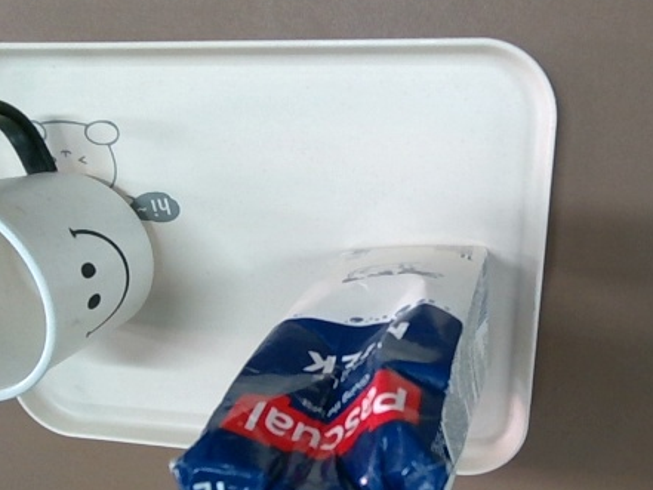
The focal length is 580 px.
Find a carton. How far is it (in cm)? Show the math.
Pixel: (356, 398)
Edge pixels: (200, 436), (455, 469)
Apparent size = sqrt((455 - 200)**2 + (469 - 436)**2) = 257 px
True size ~ 5.7 cm
Distance = focal length * true size / apparent size = 580 * 5.7 / 257 = 12.9 cm
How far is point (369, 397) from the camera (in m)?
0.14
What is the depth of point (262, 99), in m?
0.28
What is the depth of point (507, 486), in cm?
32.8
